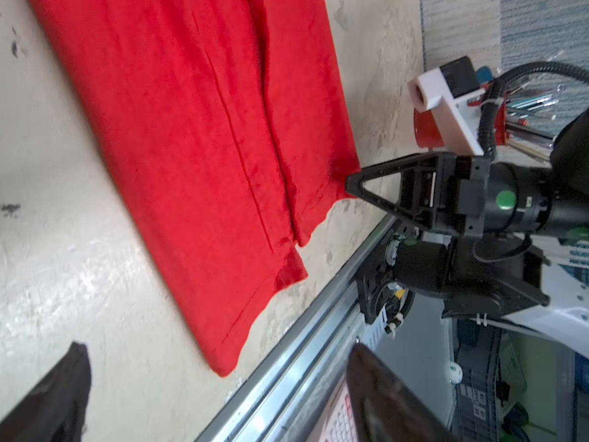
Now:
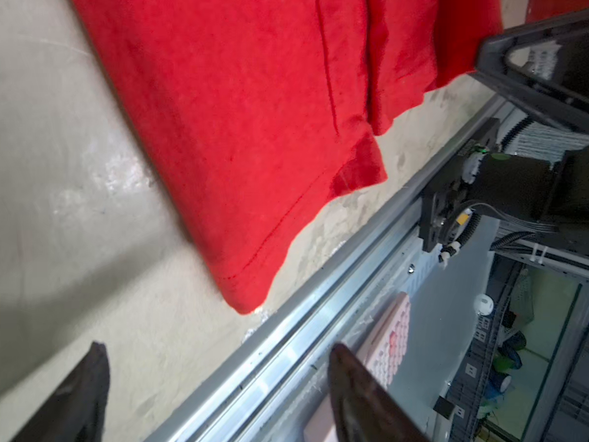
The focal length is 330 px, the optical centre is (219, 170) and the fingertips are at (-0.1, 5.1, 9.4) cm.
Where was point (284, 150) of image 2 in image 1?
[239, 268]
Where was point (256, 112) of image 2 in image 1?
[220, 250]
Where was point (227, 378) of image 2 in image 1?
[216, 432]
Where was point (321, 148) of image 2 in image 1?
[263, 261]
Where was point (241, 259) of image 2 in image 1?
[218, 337]
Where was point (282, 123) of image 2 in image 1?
[236, 252]
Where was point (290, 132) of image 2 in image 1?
[241, 256]
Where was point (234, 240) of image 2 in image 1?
[213, 326]
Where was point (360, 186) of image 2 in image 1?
[293, 282]
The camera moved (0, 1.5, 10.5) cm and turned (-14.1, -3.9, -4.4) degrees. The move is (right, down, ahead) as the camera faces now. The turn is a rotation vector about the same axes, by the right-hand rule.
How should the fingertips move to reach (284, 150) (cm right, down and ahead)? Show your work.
In image 1: (239, 268)
Lens distortion: small, but non-square pixels can throw off triangulation
Estimated depth ≈ 13.8 cm
Right of the camera = (x - centre x) · depth / focal length = (284 - 219) · 13.8 / 330 = 2.7 cm
Down from the camera = (y - centre y) · depth / focal length = (150 - 170) · 13.8 / 330 = -0.8 cm
Offset = (right, down, depth) - fingertips = (2.7, -0.8, 13.8) - (-0.1, 5.1, 9.4) = (2.8, -5.9, 4.4) cm
Would closing now pinch that exact spot? no
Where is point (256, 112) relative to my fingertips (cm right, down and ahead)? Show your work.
In image 1: (220, 250)
Lens distortion: small, but non-square pixels can throw off triangulation
Estimated depth ≈ 12.2 cm
Right of the camera = (x - centre x) · depth / focal length = (256 - 219) · 12.2 / 330 = 1.4 cm
Down from the camera = (y - centre y) · depth / focal length = (112 - 170) · 12.2 / 330 = -2.1 cm
Offset = (right, down, depth) - fingertips = (1.4, -2.1, 12.2) - (-0.1, 5.1, 9.4) = (1.5, -7.2, 2.8) cm
Would closing now pinch that exact spot? no
